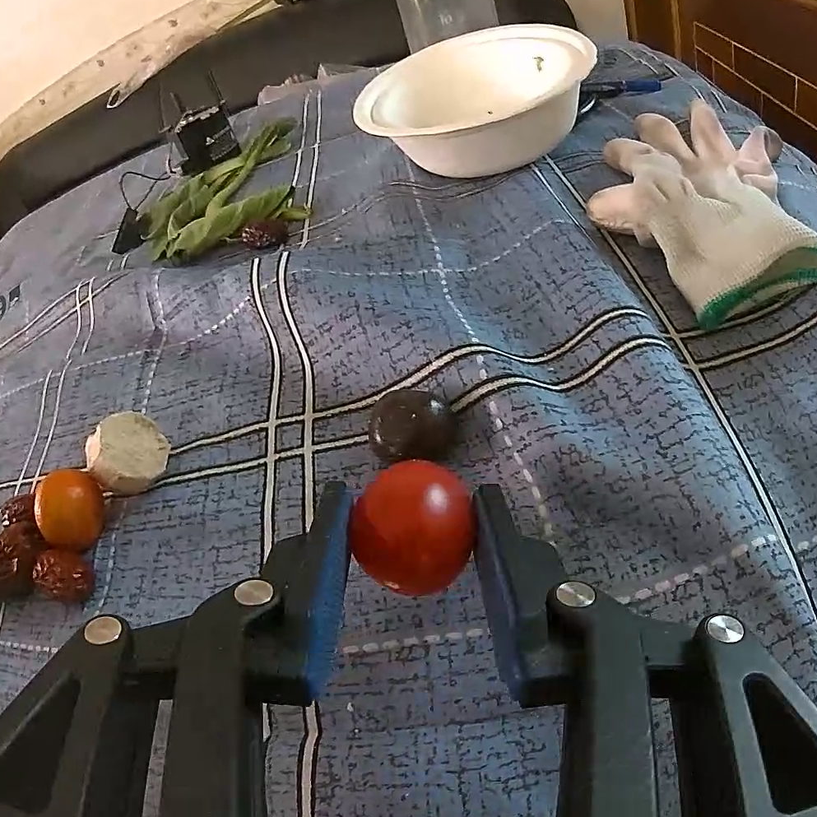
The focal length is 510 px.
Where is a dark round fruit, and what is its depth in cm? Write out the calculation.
Location: (412, 423)
Opposite edges: (369, 425), (457, 425)
Apparent size = 457 - 369 = 88 px
Real size ≈ 2.6 cm
Distance from the camera = focal length * real size / apparent size = 510 * 2.6 / 88 = 15.1 cm
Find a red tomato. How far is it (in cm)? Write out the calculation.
Location: (412, 523)
Opposite edges: (362, 493), (467, 560)
Apparent size = sqrt((467 - 362)^2 + (560 - 493)^2) = 125 px
Real size ≈ 2.7 cm
Distance from the camera = focal length * real size / apparent size = 510 * 2.7 / 125 = 11.0 cm
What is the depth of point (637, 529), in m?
0.109
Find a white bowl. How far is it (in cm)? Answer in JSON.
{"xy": [480, 89], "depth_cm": 30.4}
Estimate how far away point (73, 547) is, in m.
0.153
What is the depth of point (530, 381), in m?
0.148
